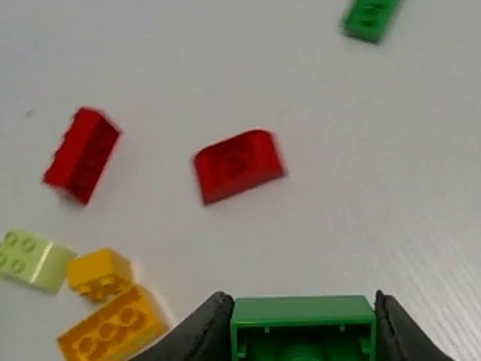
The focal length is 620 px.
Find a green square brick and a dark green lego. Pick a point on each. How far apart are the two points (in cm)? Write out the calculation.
Green square brick: at (27, 256), depth ≈ 42.4 cm
Dark green lego: at (303, 350), depth ≈ 13.3 cm
Offset in the image plane ≈ 20.6 cm
Depth offset = 42.4 − 13.3 = 29.1 cm
Distance = √(offset in the image plane² + depth offset²) = √(20.6² + 29.1²) = 35.7 cm
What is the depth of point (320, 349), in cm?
13.4
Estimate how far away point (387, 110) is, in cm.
43.2
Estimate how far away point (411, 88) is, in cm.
43.5
